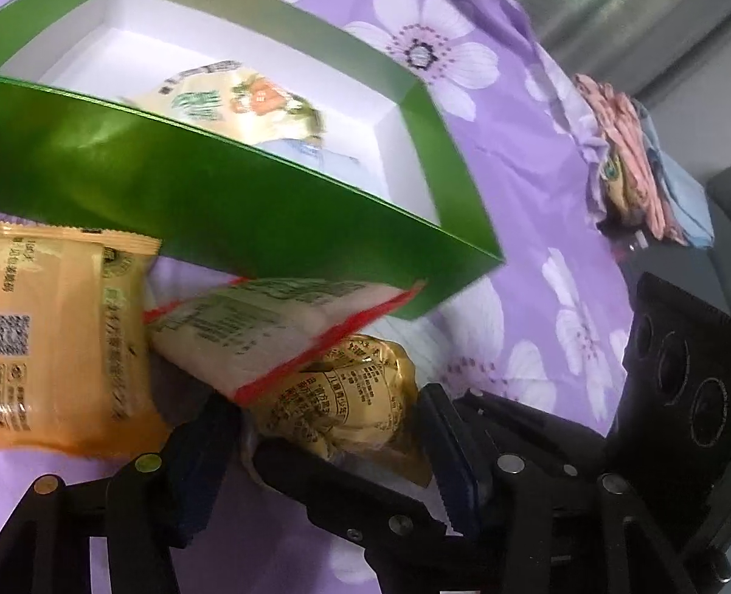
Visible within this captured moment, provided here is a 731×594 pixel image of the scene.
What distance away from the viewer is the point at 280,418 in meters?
0.10

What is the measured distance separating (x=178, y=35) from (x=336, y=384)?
279 mm

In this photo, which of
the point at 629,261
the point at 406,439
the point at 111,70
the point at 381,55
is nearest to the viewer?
the point at 406,439

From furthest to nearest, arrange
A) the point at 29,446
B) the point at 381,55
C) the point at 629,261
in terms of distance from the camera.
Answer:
the point at 629,261, the point at 381,55, the point at 29,446

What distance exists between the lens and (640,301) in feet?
0.38

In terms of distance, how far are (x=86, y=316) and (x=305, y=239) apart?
8.8 cm

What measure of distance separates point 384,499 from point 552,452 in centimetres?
8.0

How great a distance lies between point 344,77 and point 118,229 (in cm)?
22.5

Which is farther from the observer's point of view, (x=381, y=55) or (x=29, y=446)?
(x=381, y=55)

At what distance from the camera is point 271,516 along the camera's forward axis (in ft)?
0.39

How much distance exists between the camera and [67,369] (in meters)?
0.08

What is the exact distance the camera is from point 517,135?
0.52 m

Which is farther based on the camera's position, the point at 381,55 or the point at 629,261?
the point at 629,261

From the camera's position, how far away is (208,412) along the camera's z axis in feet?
0.30

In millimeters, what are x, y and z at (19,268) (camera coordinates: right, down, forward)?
(-108, -9, 80)

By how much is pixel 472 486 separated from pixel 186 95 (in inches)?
6.72

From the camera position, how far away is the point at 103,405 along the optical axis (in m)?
0.08

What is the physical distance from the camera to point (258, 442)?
10.2 cm

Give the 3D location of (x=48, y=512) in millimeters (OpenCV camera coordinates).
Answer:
(-62, 45, 45)

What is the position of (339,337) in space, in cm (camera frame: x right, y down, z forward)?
(-0.7, 1.1, 10.5)

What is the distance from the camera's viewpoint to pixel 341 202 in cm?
13.1

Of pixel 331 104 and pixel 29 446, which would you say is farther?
pixel 331 104

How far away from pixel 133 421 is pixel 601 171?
0.81 m
